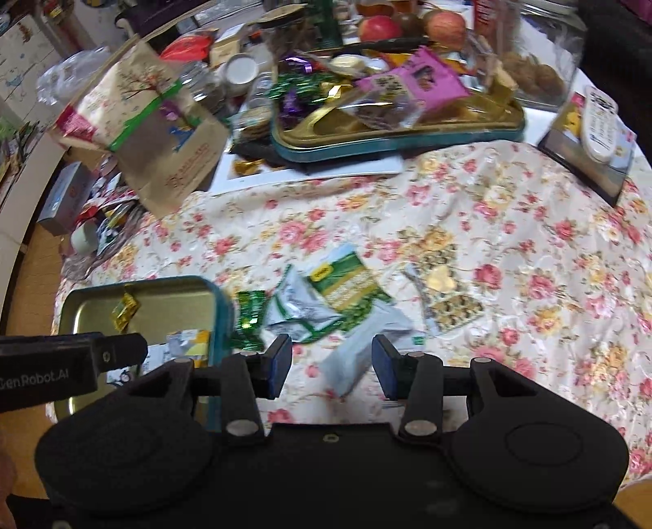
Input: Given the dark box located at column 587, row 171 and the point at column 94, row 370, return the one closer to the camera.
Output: The point at column 94, row 370.
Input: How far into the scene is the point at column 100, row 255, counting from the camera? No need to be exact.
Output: 0.34 m.
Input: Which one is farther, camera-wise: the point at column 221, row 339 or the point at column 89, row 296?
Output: The point at column 89, row 296.
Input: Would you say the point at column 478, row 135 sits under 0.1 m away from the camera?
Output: No.
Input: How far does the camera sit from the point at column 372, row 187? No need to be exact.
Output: 0.31 m.
